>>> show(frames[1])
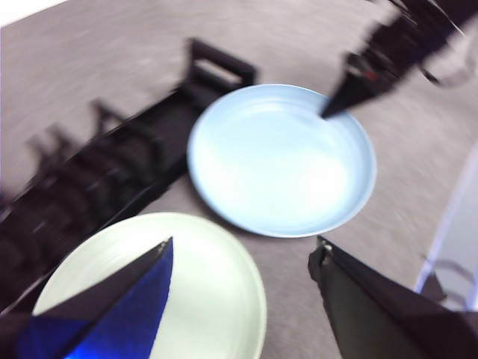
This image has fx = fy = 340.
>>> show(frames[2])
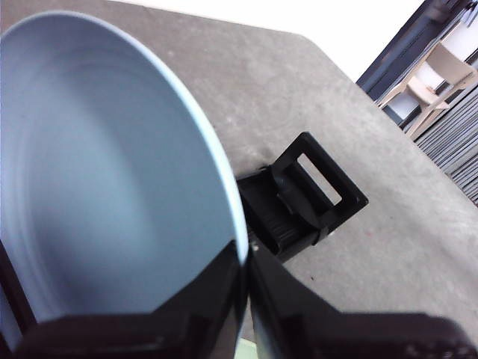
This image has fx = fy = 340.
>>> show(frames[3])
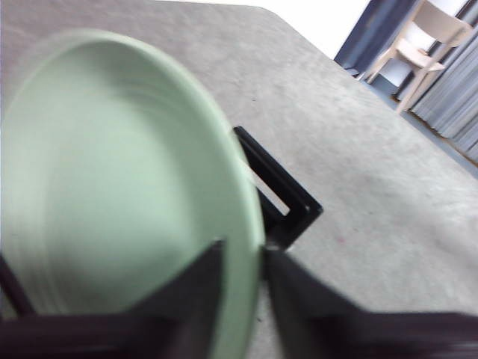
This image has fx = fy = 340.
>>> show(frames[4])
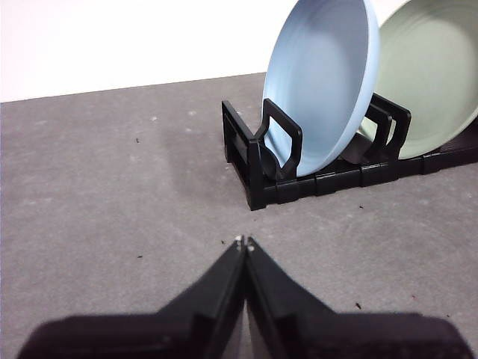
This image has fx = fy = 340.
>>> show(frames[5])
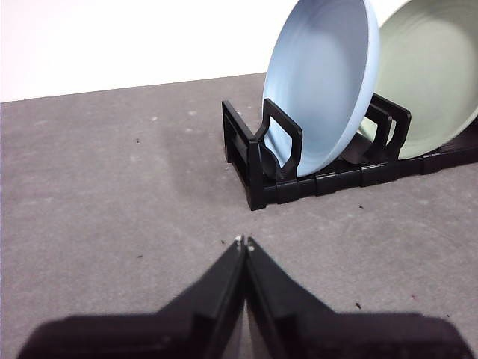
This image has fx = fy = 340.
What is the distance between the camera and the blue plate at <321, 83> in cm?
36.7 cm.

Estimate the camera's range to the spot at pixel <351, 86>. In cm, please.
31.5 cm.

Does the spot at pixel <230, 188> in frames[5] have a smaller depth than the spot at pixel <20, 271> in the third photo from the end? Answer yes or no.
No.

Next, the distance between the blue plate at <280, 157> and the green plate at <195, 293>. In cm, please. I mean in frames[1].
20.3 cm.

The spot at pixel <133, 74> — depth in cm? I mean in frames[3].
15.4 cm.

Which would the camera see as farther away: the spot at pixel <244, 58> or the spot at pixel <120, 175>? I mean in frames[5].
The spot at pixel <244, 58>.

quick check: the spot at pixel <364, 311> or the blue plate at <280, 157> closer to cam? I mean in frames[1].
The spot at pixel <364, 311>.

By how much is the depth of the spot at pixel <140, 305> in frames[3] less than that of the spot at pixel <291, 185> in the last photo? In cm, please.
26.9 cm.

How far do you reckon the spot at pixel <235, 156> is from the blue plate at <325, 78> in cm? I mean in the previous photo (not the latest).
13.3 cm.

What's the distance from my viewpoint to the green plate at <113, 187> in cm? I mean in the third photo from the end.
16.6 cm.

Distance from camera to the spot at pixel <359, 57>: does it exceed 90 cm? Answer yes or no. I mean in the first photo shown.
No.

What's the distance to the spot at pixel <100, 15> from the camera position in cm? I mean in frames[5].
64.7 cm.

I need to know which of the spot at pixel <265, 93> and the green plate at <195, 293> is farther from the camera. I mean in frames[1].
The spot at pixel <265, 93>.

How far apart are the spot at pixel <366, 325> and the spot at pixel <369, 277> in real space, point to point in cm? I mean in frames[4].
23.4 cm.

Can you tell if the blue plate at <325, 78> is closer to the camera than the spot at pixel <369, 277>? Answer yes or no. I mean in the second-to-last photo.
No.

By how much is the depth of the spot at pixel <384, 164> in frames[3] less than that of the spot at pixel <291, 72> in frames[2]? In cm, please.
17.2 cm.

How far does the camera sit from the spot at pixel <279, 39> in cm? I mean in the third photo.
77.9 cm.

